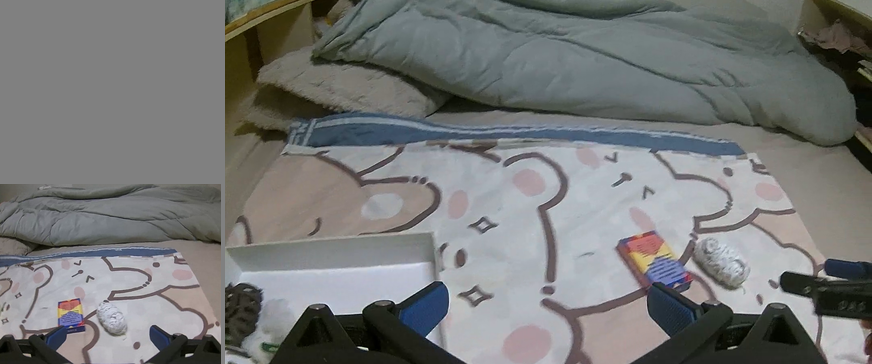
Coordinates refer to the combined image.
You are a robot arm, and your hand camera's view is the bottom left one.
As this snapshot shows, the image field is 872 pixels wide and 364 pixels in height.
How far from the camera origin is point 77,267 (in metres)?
0.437

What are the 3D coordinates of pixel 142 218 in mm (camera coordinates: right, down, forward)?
(146, -261, 597)

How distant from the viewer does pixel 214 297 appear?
319 millimetres

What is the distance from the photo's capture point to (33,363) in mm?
47

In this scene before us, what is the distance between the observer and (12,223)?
543mm

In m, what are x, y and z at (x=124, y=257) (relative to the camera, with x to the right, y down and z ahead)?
(0.045, -0.054, 0.461)

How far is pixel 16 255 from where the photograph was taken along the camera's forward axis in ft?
1.850

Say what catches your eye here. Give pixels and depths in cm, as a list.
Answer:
- crumpled grey duvet [115,212]: 61.3 cm
- bear-print cloth [140,293]: 35.6 cm
- colourful card box [71,315]: 29.6 cm

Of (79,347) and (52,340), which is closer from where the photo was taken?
(52,340)

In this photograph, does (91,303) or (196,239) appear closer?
(91,303)

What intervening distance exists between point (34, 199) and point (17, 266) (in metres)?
0.493

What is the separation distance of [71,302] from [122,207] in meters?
0.517

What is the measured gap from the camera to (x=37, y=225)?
588 millimetres

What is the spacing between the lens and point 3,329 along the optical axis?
27.7cm

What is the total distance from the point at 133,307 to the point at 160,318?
6.8cm

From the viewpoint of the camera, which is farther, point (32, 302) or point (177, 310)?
point (32, 302)

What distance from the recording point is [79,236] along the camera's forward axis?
1.986 feet

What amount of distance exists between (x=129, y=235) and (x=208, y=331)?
1.588ft
